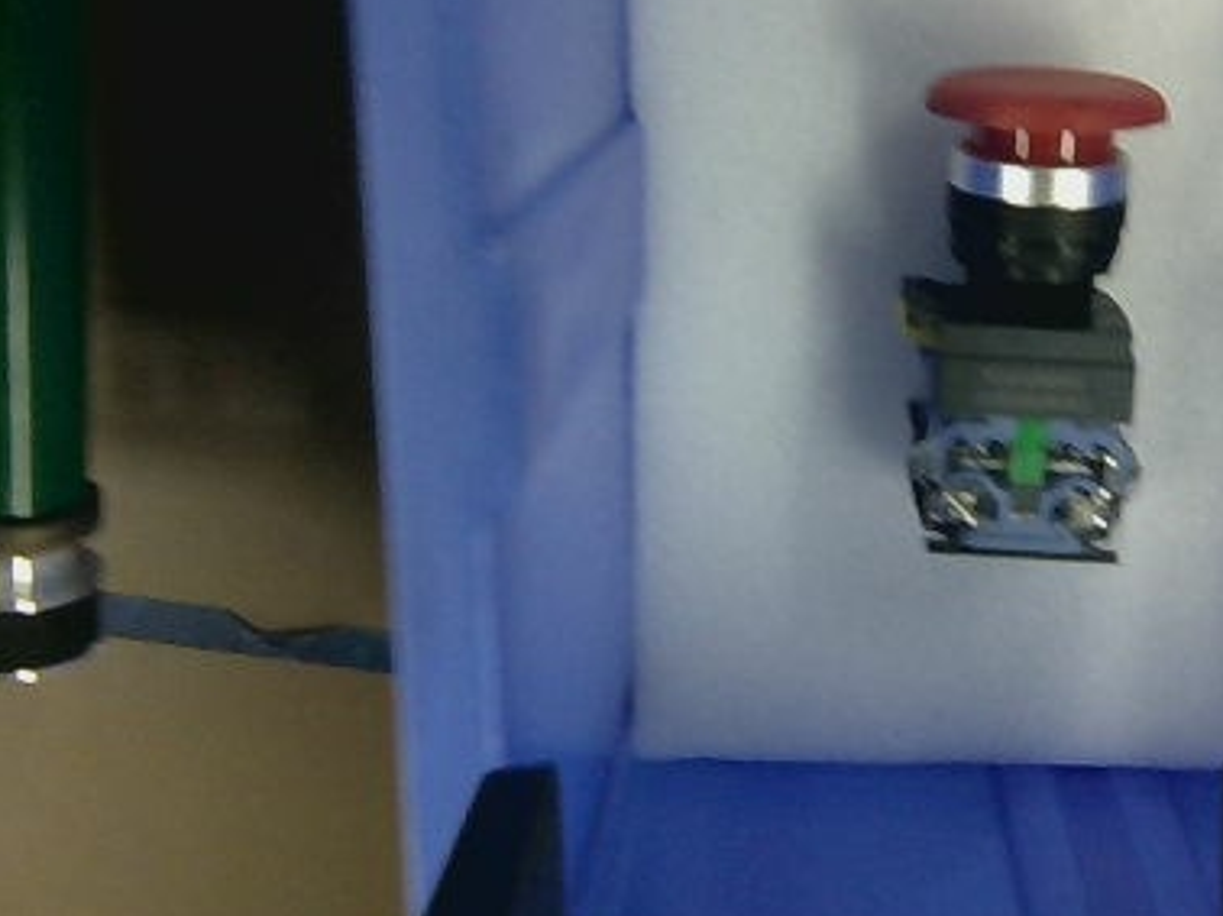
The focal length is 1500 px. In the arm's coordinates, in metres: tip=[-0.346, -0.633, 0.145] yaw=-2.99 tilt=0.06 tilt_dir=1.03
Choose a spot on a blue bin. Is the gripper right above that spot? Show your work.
Blue bin: at (765, 914)
Spot straight below the gripper: (866, 489)
Gap right in the image ≈ -0.019 m
Gap up in the image ≈ -0.063 m
Image right, in the arm's axes = (cos(yaw), sin(yaw)) = (cos(-2.99), sin(-2.99)) = (-0.989, -0.151)
Image up, in the arm's axes = (-sin(yaw), cos(yaw)) = (0.151, -0.989)
Move = gap right · image right + gap up · image up = -0.019 · (-0.989, -0.151) + (-0.063) · (0.151, -0.989) = (0.009, 0.065) m
Target = tip + move = (-0.346, -0.633) + (0.009, 0.065) = (-0.337, -0.568) m
Length of the move = √(0.009² + 0.065²) = 0.066 m
Lined up (within 0.02 m)? 0.066 ≥ 0.02, so no
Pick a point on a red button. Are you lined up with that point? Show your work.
Red button: at (1033, 114)
Spot straight below the gripper: (866, 489)
Gap right in the image ≈ 0.026 m
Gap up in the image ≈ 0.072 m
Image right, in the arm's axes = (cos(yaw), sin(yaw)) = (cos(-2.99), sin(-2.99)) = (-0.989, -0.151)
Image up, in the arm's axes = (-sin(yaw), cos(yaw)) = (0.151, -0.989)
Move = gap right · image right + gap up · image up = 0.026 · (-0.989, -0.151) + 0.072 · (0.151, -0.989) = (-0.015, -0.075) m
Target = tip + move = (-0.346, -0.633) + (-0.015, -0.075) = (-0.361, -0.708) m
Length of the move = √((-0.015)² + (-0.075)²) = 0.076 m
Lined up (within 0.02 m)? 0.076 ≥ 0.02, so no
